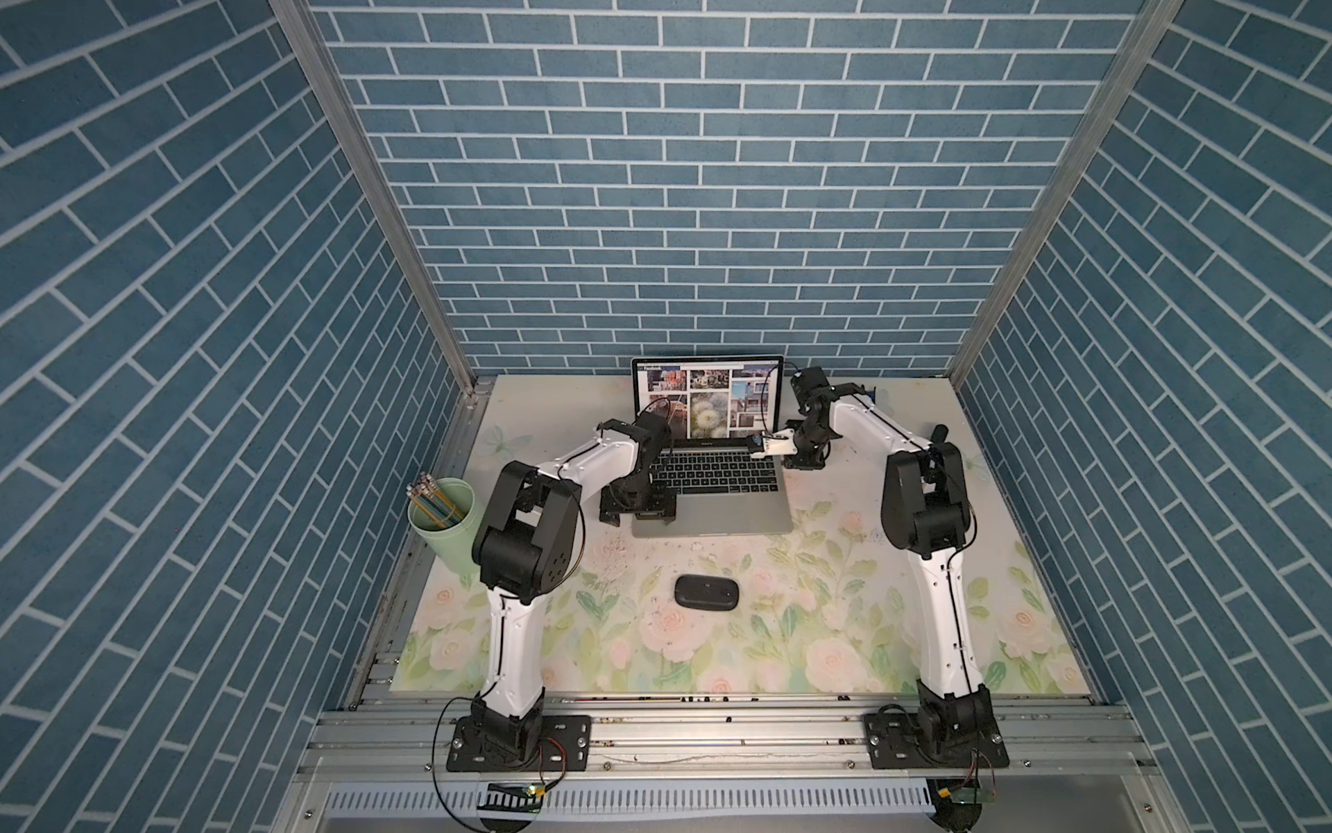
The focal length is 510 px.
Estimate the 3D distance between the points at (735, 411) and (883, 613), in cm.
46.2
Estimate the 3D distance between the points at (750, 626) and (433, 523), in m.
0.563
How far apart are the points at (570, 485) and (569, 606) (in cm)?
40.0
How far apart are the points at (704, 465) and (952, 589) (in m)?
0.527
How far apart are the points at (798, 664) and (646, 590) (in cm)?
27.9
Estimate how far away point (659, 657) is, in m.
0.833
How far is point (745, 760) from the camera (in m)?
0.743
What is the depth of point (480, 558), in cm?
55.8
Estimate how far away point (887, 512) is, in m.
0.664
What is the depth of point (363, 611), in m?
0.878
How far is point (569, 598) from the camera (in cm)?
89.1
